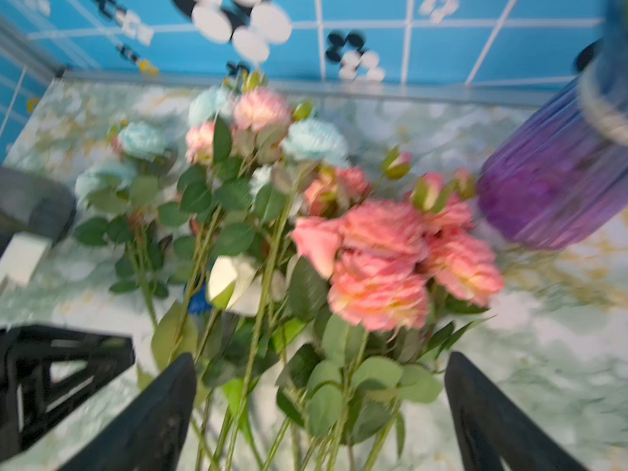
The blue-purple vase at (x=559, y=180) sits 22.1 centimeters from the gripper's fingertips.
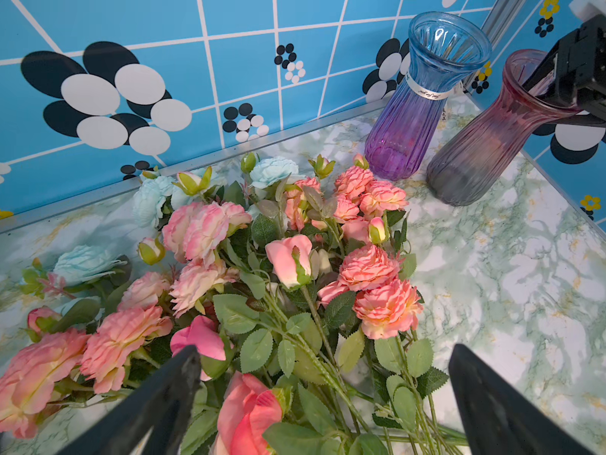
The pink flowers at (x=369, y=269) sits 21.3 centimeters from the gripper's fingertips.
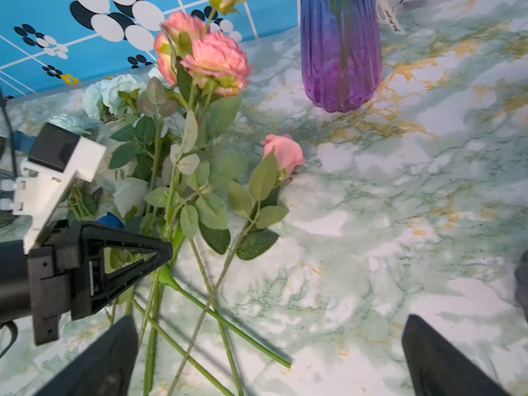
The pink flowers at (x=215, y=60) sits 20.4 centimeters from the gripper's fingertips.
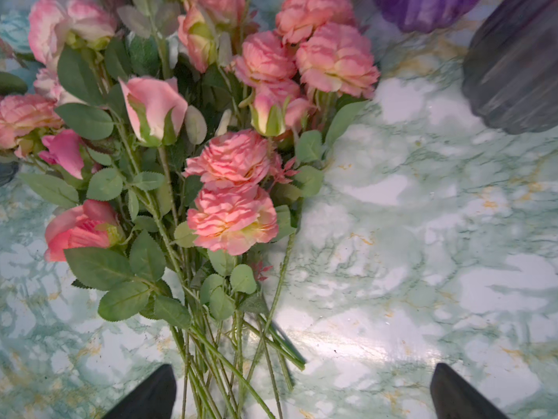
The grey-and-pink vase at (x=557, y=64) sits 22.7 centimeters from the gripper's fingertips.
